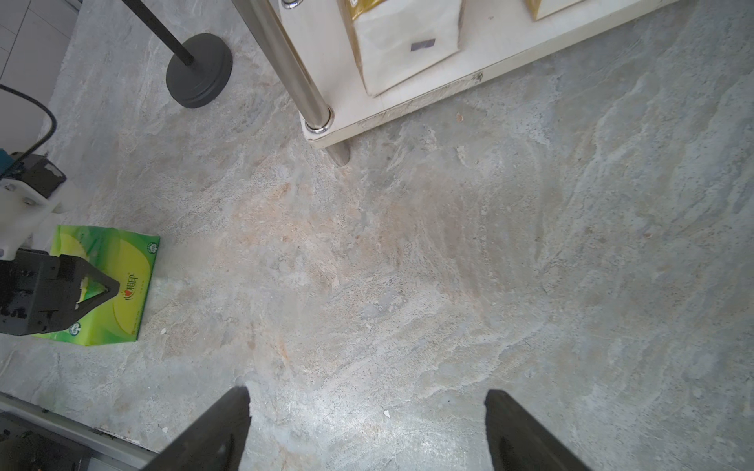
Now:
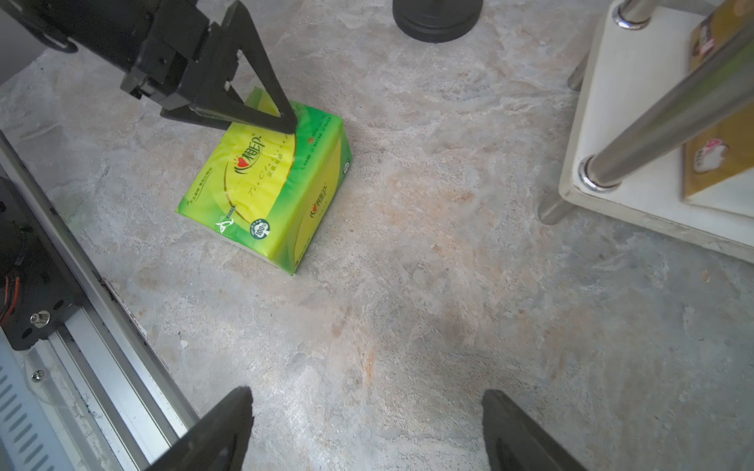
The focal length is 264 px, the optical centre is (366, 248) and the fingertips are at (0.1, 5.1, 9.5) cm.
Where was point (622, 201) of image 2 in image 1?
[339, 126]
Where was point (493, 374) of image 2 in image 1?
[360, 293]
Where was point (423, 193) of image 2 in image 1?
[258, 208]
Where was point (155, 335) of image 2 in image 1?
[145, 438]
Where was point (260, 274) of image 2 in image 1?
[187, 346]
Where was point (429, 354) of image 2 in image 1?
[315, 313]
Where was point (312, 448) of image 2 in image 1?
[276, 432]
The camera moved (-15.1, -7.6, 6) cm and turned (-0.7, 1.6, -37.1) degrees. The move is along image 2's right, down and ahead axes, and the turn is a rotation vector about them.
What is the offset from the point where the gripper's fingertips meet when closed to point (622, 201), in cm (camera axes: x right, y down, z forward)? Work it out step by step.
Match in image 1: (339, 126)
Lens distortion: small
Without the rotation = (339, 126) rotated by (0.7, -1.6, 37.1) degrees = (412, 129)
Shift in x = 412 - 622 = -210 px
Pixels from centre = 412 - 366 = 46 px
Depth = (focal length * move right - pixels from centre * move ahead) / shift = (264 * (-15.1) - 46 * 6) / (-210) = (-3986.4 - 276) / (-210) = -4262.4 / (-210) = 20.3 cm
Right of the camera: about 19.8 cm
Down from the camera: about -3.4 cm
Offset = (right, down, depth) - fingertips = (19.8, -3.4, 20.3) - (0.1, 5.1, 9.5) = (19.7, -8.5, 10.8) cm
Between the fingers? no
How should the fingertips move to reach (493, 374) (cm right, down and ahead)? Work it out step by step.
Match in image 1: (360, 293)
Lens distortion: small
Without the rotation = (360, 293) rotated by (0.7, -1.6, 37.1) degrees = (328, 275)
Shift in x = 328 - 493 = -165 px
Pixels from centre = 328 - 366 = -38 px
Depth = (focal length * move right - pixels from centre * move ahead) / shift = (264 * (-15.1) - (-38) * 6) / (-165) = (-3986.4 - (-228)) / (-165) = -3758.4 / (-165) = 22.8 cm
Right of the camera: about 11.0 cm
Down from the camera: about 10.1 cm
Offset = (right, down, depth) - fingertips = (11.0, 10.1, 22.8) - (0.1, 5.1, 9.5) = (10.9, 5.0, 13.3) cm
Between the fingers? no
